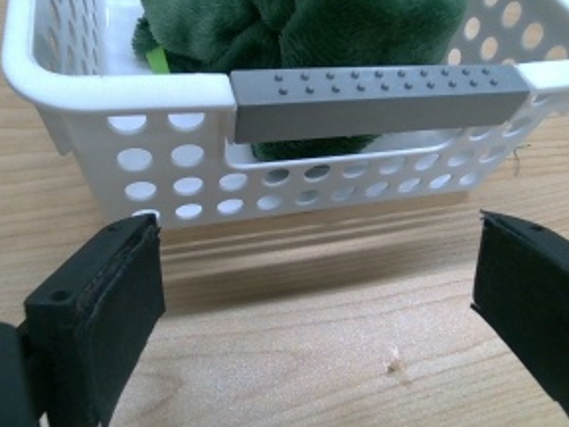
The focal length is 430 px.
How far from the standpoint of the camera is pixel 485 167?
0.169m

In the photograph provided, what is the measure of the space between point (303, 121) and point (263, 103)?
12mm

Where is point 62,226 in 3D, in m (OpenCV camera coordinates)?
(-0.079, 0.005, 0.149)

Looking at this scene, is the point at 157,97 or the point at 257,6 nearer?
the point at 157,97

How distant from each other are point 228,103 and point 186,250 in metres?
0.074

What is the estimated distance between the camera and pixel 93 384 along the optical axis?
6.4 centimetres

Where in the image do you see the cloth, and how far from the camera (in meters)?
[301, 22], 0.124 meters

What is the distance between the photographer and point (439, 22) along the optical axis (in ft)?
0.419

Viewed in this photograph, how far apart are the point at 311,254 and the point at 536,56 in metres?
0.109

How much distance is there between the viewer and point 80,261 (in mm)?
74

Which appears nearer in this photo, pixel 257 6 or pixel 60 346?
pixel 60 346

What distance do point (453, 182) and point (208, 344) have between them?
0.114 metres

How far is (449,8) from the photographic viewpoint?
0.128 metres

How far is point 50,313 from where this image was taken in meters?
0.061

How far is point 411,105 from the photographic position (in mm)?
106

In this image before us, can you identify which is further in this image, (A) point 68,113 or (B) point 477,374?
(B) point 477,374

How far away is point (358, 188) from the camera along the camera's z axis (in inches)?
6.23

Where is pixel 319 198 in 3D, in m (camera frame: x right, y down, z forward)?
(0.013, -0.005, 0.158)
